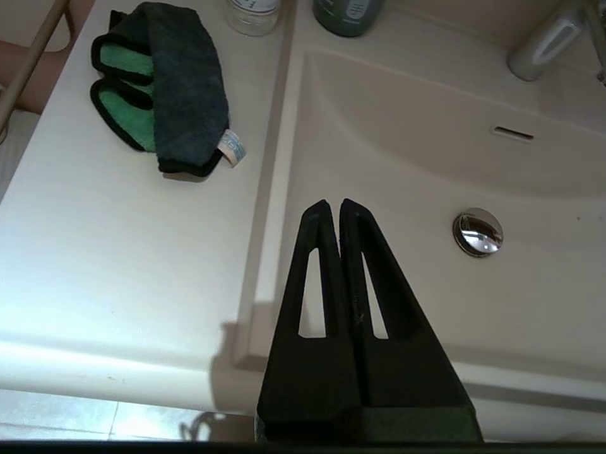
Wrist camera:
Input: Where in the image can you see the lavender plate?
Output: Can't see any lavender plate
